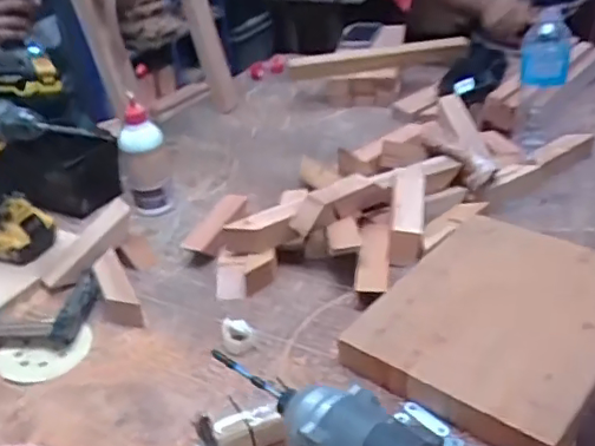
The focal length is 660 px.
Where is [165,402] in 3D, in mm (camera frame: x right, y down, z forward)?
(-153, 209, 765)

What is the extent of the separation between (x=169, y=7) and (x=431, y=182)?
5.538 ft

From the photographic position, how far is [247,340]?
833 mm

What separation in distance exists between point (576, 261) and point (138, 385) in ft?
1.850

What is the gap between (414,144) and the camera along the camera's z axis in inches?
43.07

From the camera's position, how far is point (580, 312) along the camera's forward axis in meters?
0.768

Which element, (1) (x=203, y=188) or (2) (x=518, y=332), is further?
(1) (x=203, y=188)

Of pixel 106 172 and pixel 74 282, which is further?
pixel 106 172

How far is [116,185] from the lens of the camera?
1246 mm

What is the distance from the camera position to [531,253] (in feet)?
2.858

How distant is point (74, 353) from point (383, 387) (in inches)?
15.61

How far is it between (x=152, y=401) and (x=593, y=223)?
0.700 metres

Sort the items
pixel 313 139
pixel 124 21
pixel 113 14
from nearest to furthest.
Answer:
pixel 113 14
pixel 313 139
pixel 124 21

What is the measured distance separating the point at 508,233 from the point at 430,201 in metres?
0.129

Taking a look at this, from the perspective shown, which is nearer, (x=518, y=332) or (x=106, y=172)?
(x=518, y=332)

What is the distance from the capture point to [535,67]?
107.7 cm

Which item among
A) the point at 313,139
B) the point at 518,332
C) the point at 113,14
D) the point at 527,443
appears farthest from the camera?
the point at 313,139

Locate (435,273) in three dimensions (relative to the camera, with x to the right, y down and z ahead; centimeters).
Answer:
(17.6, 6.4, 85.3)

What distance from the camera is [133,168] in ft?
3.668

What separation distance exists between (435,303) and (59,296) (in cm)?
53.4

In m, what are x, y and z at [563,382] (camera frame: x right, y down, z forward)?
(0.268, 0.161, 0.675)

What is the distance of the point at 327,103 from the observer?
151.7cm

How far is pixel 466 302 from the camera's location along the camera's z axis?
0.803 metres
